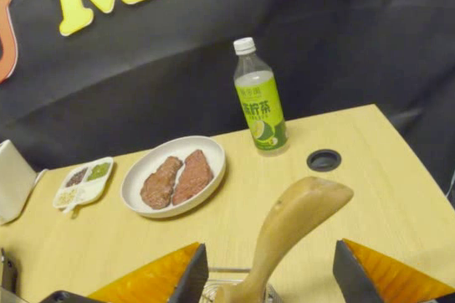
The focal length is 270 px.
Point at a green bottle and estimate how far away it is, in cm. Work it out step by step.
Position in the image: (261, 100)
Edges: (239, 101), (277, 89)
Size in pixels = √((277 − 239)² + (101 − 89)²) = 40 px
True size ≈ 6.1 cm
Distance from the camera = focal length × true size ÷ size in pixels = 270 × 6.1 ÷ 40 = 41.2 cm
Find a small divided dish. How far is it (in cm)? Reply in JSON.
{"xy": [83, 183], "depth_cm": 50.3}
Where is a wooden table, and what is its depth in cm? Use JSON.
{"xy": [391, 204], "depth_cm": 29.5}
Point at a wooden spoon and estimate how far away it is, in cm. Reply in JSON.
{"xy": [290, 221], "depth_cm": 11.9}
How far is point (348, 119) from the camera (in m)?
0.48
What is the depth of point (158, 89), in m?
0.62
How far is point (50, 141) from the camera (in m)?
0.66
